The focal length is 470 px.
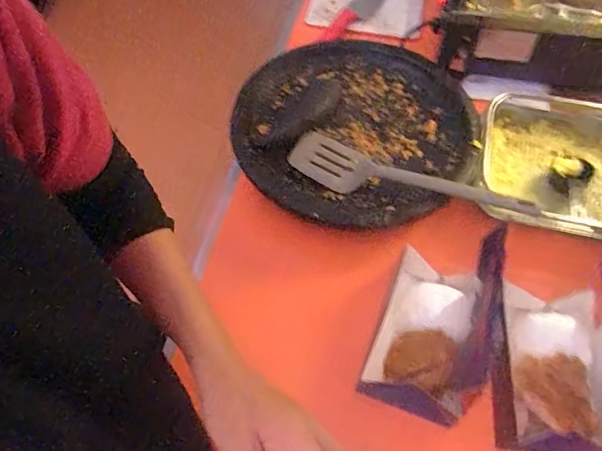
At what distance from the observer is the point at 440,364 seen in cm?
49.1

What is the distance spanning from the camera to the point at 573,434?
452 mm

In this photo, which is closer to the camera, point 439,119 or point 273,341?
point 273,341

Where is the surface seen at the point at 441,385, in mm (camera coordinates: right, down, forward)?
(146, 166, 483)

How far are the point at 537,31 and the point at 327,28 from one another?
1.195 feet

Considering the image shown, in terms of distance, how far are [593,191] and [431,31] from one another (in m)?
0.361

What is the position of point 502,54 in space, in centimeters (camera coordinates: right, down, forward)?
(31.5, -26.7, 72.7)

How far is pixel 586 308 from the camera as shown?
531 mm

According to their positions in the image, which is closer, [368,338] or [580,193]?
[368,338]

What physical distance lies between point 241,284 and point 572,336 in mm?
399

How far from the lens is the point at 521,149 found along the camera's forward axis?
699 mm

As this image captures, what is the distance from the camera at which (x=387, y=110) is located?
0.713m

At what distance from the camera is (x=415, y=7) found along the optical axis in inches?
35.69

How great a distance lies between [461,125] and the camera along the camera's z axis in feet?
2.236

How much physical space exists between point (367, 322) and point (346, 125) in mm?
292

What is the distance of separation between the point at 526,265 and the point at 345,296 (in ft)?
0.763

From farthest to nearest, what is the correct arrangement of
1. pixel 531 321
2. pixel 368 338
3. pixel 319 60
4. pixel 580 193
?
pixel 319 60
pixel 580 193
pixel 368 338
pixel 531 321

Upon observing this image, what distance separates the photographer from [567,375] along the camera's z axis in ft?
1.580

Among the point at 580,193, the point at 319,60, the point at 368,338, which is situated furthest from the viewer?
the point at 319,60

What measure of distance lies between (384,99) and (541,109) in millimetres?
232

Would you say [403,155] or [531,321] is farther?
[403,155]

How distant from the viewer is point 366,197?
61.2cm

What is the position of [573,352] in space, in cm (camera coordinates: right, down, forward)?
(28.7, 13.4, 49.1)
